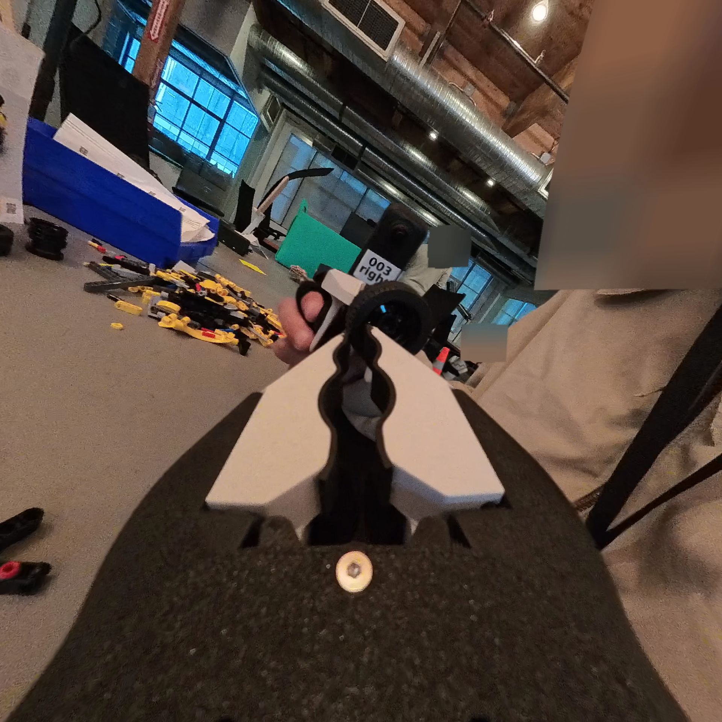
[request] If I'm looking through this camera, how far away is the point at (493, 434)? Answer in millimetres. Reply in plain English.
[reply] The point at (493, 434) lies at roughly 80 mm from the camera.
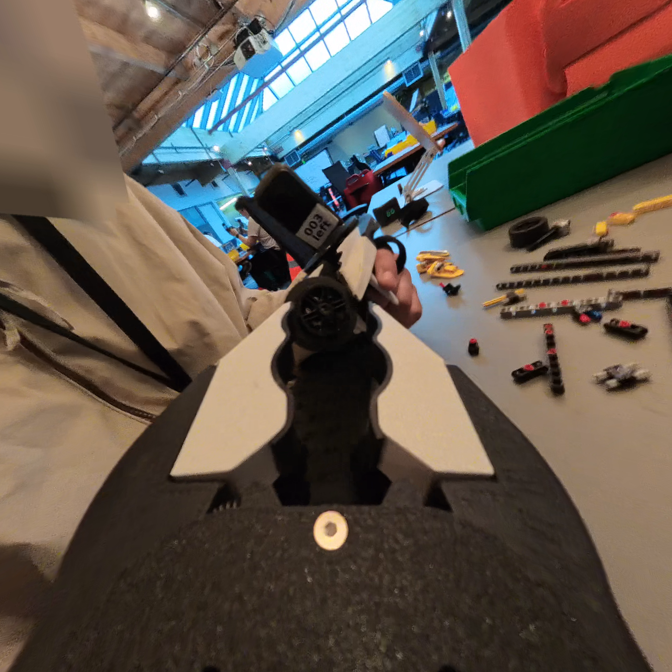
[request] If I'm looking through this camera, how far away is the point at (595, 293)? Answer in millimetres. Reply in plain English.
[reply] The point at (595, 293) lies at roughly 254 mm from the camera.
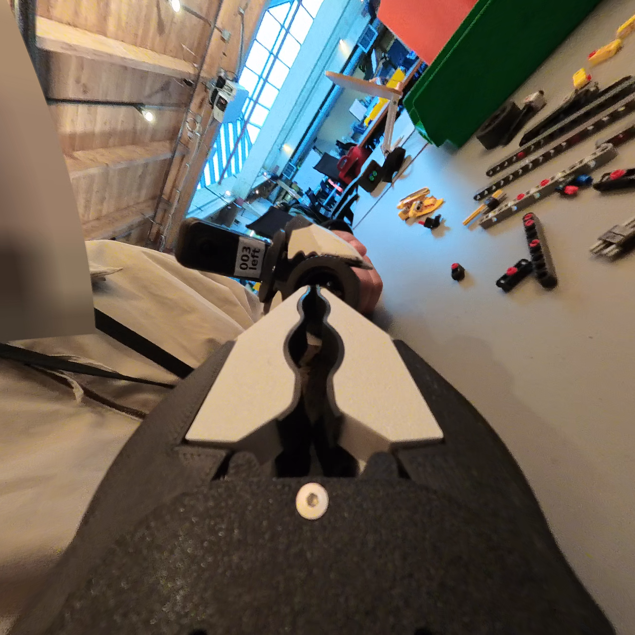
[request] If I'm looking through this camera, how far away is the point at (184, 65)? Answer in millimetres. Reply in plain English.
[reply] The point at (184, 65) lies at roughly 3642 mm from the camera.
